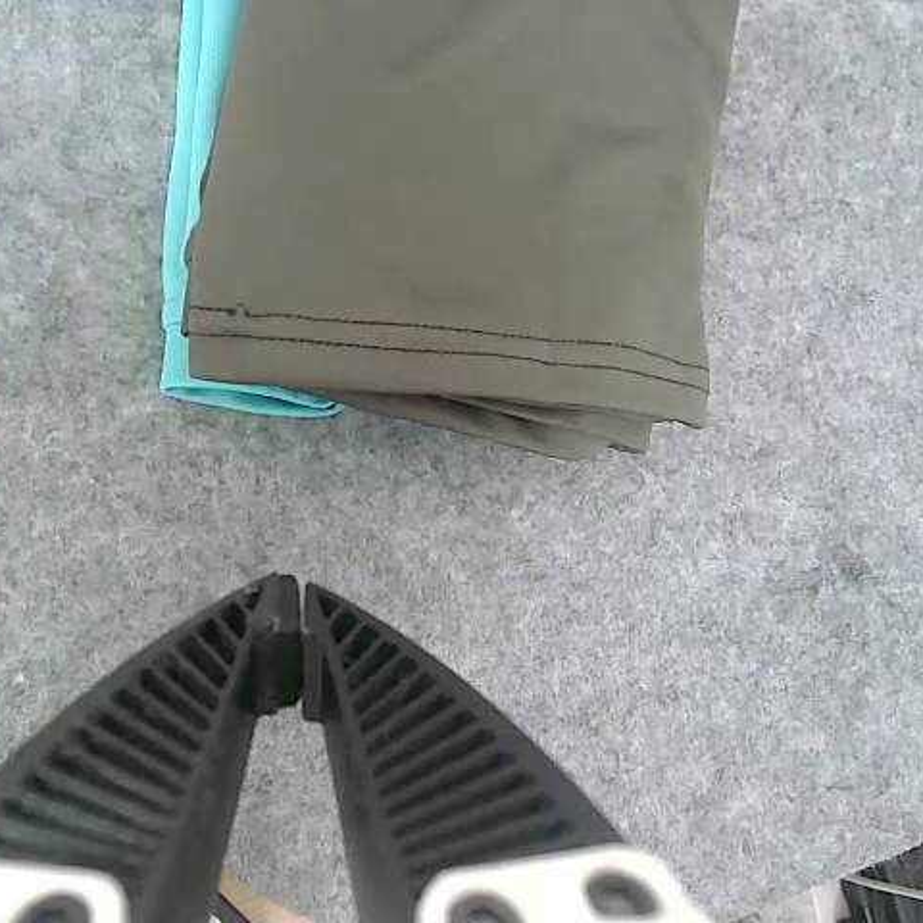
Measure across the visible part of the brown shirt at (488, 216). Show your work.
Real size ≈ 16.0 cm
Edge pixels: (169, 192), (703, 233)
Apparent size = √((703 − 169)² + (233 − 192)²) = 536 px
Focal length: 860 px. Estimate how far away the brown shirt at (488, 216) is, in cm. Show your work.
Distance from the camera = focal length × real size ÷ apparent size = 860 × 16.0 ÷ 536 = 25.7 cm
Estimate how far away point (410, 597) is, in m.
0.272
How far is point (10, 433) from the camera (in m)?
0.247
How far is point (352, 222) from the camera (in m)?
0.230
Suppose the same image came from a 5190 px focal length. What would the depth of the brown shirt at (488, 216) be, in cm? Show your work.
Distance from the camera = focal length × real size ÷ apparent size = 5190 × 16.0 ÷ 536 = 154.9 cm
